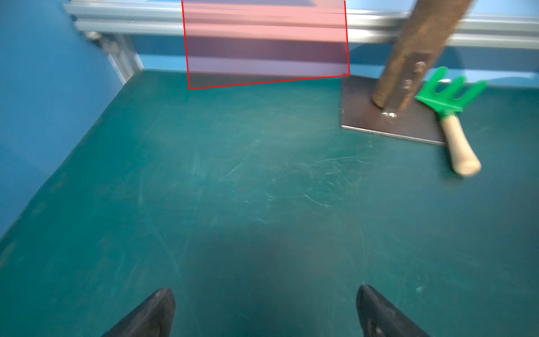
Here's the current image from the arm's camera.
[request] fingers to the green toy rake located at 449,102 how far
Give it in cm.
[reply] 35.3 centimeters
